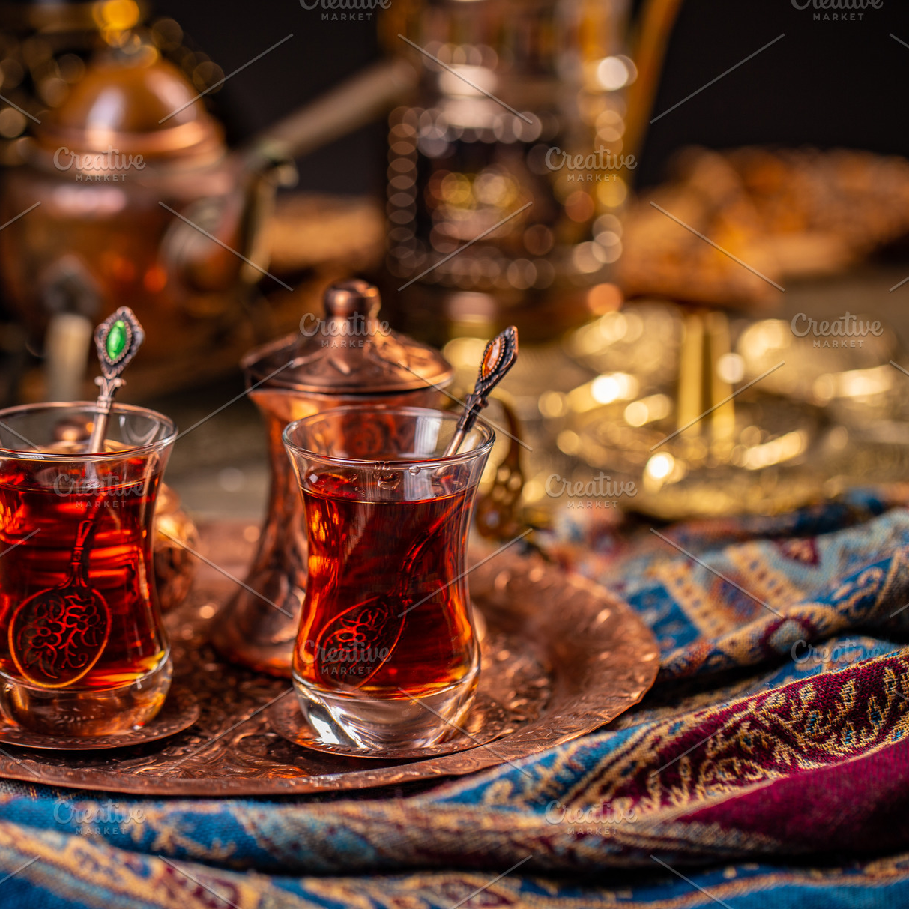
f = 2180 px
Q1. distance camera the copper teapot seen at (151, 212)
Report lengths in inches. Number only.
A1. 33.7

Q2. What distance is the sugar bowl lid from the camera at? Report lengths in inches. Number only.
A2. 24.5

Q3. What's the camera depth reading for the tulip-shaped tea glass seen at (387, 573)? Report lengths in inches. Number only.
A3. 22.9

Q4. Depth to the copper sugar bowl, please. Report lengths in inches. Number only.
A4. 24.3

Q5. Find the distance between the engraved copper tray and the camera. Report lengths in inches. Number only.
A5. 23.8

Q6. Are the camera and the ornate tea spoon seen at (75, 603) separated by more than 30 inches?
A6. no

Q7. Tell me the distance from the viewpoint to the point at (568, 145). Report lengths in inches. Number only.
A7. 36.3

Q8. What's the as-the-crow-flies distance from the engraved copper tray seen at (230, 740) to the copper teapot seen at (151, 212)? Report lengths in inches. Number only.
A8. 12.1

